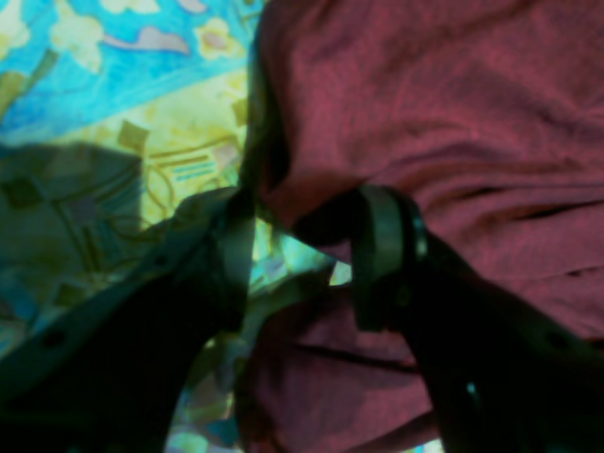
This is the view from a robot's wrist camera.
Which is the more faraway one, point (27, 290) or point (467, 113)?
point (467, 113)
Estimate the distance between the camera and point (204, 223).
approximately 8.8 centimetres
Which would the camera see as farther away: point (320, 408) or point (369, 257)?
point (320, 408)
Which one is more distant from the lens: point (374, 211) or point (375, 375)?
point (375, 375)
What's the distance between point (374, 211) and point (204, 223)?
approximately 4.4 centimetres
